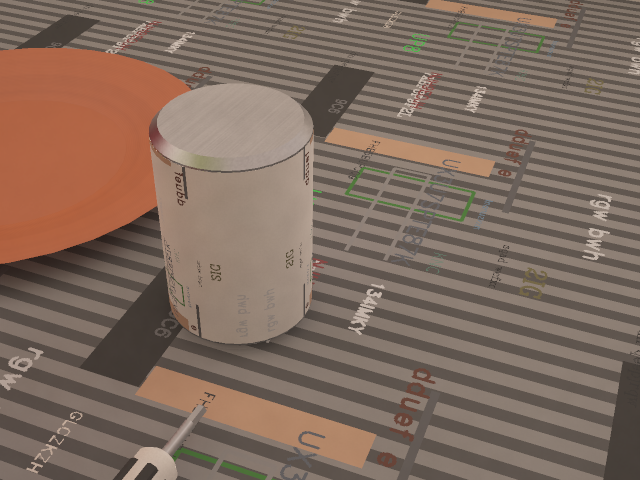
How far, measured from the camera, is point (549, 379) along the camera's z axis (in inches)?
16.47

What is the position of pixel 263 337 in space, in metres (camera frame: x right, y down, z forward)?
(-0.028, 0.048, 0.429)

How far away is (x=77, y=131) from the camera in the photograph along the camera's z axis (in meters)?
0.59

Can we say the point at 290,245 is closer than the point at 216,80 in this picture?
Yes

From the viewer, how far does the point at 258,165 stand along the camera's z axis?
368 mm

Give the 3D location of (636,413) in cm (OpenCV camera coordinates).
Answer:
(14.6, 8.0, 40.2)

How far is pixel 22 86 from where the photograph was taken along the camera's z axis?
62.6 centimetres

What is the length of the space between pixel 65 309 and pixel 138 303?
0.04 metres

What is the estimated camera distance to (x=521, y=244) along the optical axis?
0.50 m

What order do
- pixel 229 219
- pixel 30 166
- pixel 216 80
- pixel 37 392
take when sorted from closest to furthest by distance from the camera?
pixel 229 219, pixel 37 392, pixel 30 166, pixel 216 80

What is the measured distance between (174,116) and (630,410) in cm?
24.9

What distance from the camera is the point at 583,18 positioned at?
751 millimetres

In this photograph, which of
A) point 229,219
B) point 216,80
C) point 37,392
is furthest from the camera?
point 216,80

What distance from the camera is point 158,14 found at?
74.8 cm

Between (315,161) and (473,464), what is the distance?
250 millimetres

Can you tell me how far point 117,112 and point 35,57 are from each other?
0.311 ft

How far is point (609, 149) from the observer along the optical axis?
0.58 m

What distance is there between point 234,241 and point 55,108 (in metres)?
0.28

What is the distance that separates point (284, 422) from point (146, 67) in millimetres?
332

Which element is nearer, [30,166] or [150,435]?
[150,435]

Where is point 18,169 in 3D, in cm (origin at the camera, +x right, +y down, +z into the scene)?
(-18.9, -4.4, 54.9)

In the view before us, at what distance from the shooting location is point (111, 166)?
553 millimetres

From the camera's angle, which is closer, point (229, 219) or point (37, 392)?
point (229, 219)
